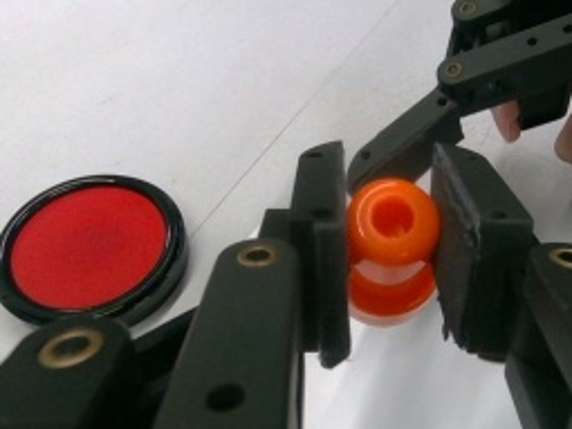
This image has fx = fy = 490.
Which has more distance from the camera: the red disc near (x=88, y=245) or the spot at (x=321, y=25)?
The spot at (x=321, y=25)
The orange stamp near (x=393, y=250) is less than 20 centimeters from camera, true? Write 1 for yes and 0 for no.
1
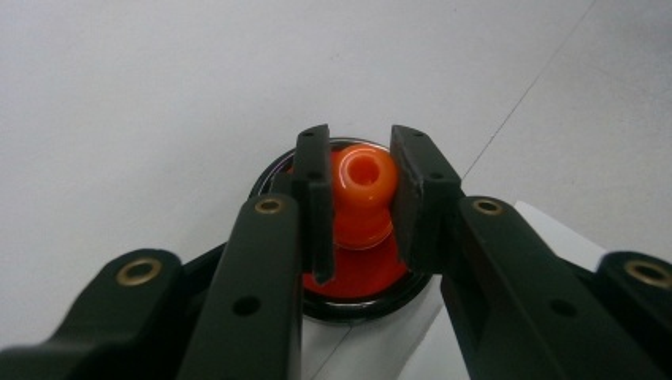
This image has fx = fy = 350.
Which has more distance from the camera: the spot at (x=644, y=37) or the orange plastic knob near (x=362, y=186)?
The spot at (x=644, y=37)
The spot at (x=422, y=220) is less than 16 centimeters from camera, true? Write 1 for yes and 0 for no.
1
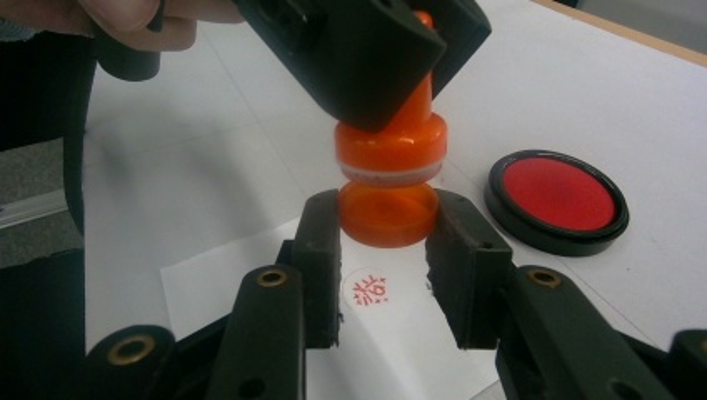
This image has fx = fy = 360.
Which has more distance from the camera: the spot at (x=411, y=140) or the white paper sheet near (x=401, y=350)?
The white paper sheet near (x=401, y=350)
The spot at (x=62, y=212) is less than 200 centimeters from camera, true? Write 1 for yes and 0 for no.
1
